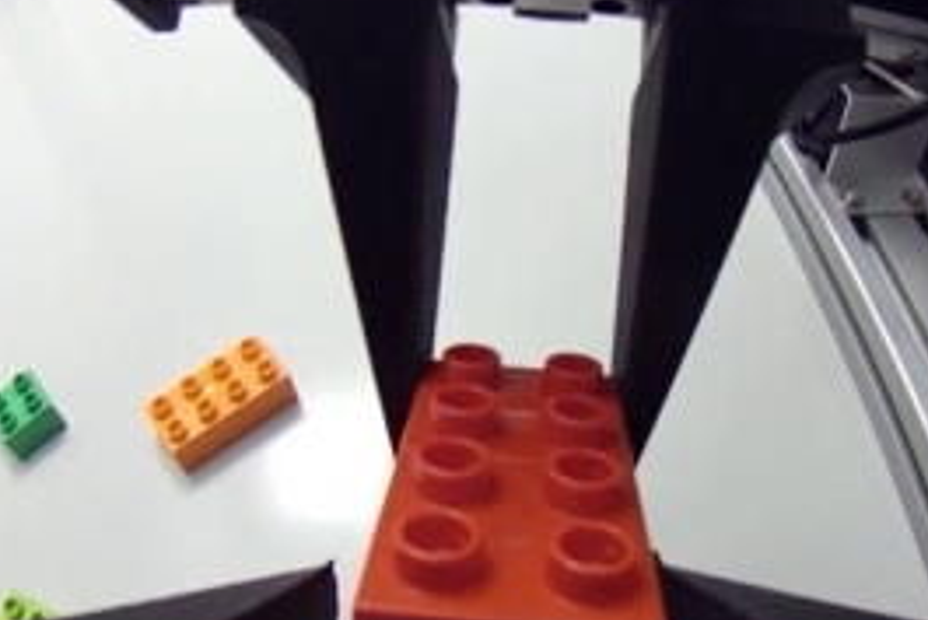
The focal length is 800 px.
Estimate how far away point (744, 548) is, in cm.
30.5
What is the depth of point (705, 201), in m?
0.110
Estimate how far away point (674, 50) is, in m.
0.105
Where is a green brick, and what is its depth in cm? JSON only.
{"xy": [26, 422], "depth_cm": 33.2}
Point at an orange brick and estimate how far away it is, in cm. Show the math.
Location: (222, 401)
Opposite edges: (163, 440), (277, 364)
Span in the image = sqrt((277 - 163)^2 + (440 - 364)^2) = 137 px
Physical span ≈ 6.0 cm
Distance = focal length * physical span / span in the image = 800 * 6.0 / 137 = 35.0 cm
